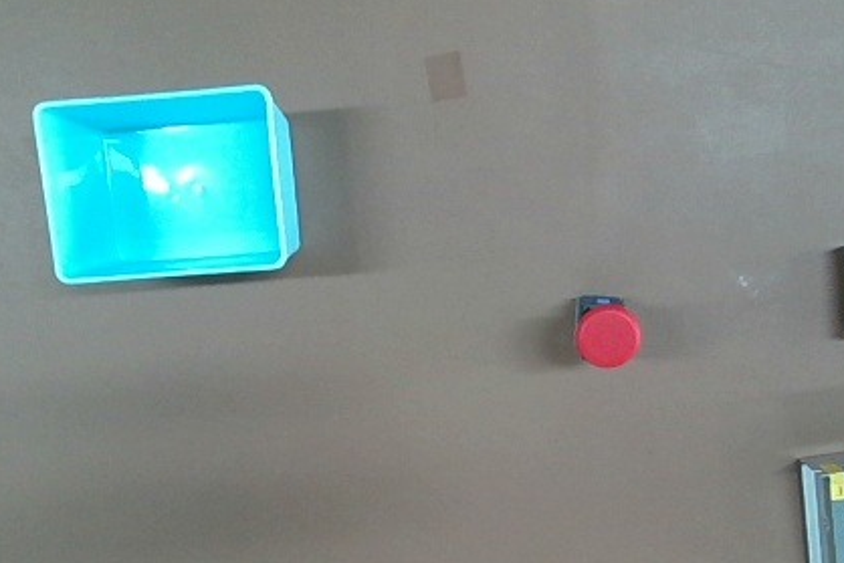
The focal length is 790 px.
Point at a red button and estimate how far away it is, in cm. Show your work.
Position in the image: (610, 331)
Endpoints: (576, 336), (641, 336)
Span in the image = 641 - 576 = 65 px
Physical span ≈ 3.9 cm
Depth = focal length · physical span / span in the image = 790 · 3.9 / 65 = 47.4 cm
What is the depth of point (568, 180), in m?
0.527
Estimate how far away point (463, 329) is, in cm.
54.5
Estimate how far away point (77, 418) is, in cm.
56.2
